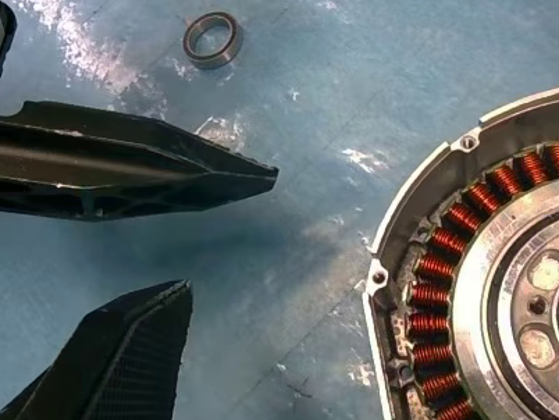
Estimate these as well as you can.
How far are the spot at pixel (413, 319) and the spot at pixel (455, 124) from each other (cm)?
7.5 cm.

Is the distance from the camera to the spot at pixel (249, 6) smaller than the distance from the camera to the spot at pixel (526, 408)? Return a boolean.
False

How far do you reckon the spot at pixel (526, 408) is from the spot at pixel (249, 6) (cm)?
17.4 cm.

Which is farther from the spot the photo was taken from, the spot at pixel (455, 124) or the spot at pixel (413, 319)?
The spot at pixel (455, 124).

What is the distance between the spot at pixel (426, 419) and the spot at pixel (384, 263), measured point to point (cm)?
3.5 cm.

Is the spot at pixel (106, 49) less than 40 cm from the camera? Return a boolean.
True

